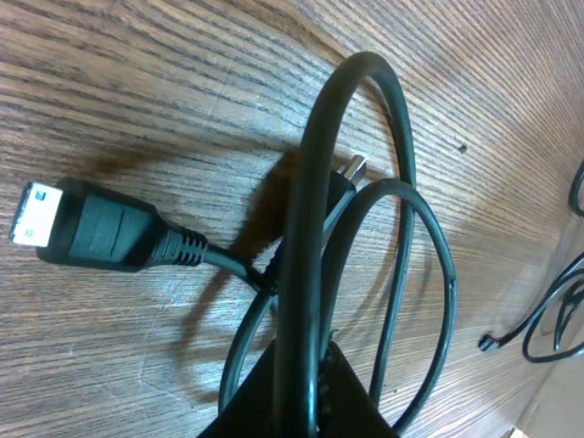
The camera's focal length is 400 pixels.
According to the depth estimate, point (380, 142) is 5.6 inches from the camera.
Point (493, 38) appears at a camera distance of 6.1 inches.
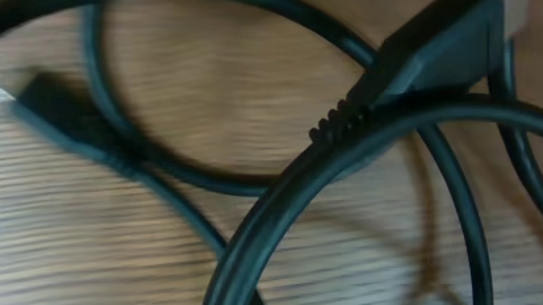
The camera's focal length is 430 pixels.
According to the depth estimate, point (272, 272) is 5.5 inches from the camera.
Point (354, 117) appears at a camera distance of 4.0 inches.
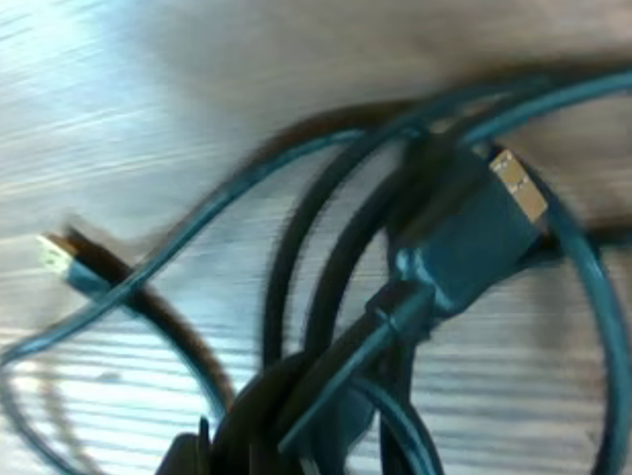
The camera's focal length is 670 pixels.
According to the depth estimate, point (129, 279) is 8.2 inches from the camera.
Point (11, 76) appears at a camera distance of 7.7 inches.
